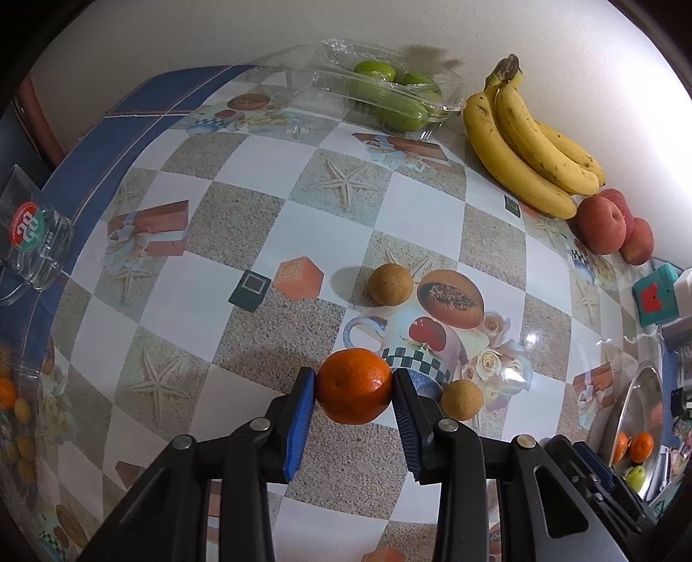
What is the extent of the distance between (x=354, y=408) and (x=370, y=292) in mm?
73

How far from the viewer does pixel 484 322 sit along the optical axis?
172 mm

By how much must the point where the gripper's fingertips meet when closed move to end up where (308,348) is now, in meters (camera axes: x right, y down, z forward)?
(-0.024, -0.009, 0.022)

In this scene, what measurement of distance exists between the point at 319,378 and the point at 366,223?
0.375 feet

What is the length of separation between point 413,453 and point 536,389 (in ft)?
0.50

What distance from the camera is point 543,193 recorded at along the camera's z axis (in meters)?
0.20

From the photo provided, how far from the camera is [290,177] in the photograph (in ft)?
0.60

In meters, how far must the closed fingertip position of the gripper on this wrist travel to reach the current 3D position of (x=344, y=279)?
0.06

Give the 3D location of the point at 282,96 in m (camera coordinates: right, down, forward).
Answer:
(-0.078, -0.239, 0.228)

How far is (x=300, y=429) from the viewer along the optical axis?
0.08 m

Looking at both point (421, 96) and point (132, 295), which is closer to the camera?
point (132, 295)

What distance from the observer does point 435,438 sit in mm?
75

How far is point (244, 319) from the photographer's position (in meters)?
0.15

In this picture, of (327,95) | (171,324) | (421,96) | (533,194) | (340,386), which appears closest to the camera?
(340,386)

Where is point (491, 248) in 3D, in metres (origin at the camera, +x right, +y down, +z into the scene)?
(0.115, -0.046, 0.191)

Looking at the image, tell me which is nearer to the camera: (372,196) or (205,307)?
(205,307)

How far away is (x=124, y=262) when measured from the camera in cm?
14.9

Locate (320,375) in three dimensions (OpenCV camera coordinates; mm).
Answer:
(-13, 32, 116)

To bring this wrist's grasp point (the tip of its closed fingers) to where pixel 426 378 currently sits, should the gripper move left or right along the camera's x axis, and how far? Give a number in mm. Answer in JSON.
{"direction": "right", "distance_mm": 48}

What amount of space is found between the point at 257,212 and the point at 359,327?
0.352 feet

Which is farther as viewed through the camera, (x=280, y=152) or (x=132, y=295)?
(x=280, y=152)

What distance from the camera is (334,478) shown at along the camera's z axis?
130 millimetres

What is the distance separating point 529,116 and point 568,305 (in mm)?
189

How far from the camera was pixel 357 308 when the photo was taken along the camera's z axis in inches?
6.45

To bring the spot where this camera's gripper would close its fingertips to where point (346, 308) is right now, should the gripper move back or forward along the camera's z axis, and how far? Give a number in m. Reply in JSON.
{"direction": "forward", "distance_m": 0.032}

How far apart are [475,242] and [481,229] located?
17 millimetres

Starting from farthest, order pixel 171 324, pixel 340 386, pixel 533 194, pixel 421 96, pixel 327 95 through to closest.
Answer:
pixel 327 95 > pixel 533 194 > pixel 421 96 > pixel 171 324 > pixel 340 386
